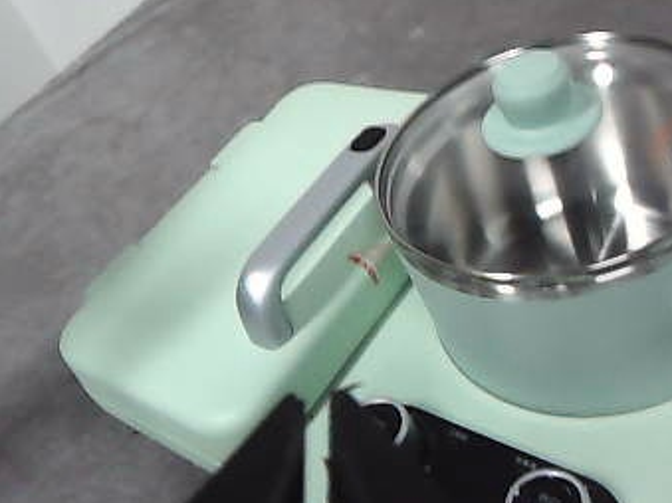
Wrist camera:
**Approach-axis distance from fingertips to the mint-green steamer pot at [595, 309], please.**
20 cm

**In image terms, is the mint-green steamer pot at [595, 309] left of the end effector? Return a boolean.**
False

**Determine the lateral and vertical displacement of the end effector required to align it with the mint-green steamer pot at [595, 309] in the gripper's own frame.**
11 cm right, 9 cm down

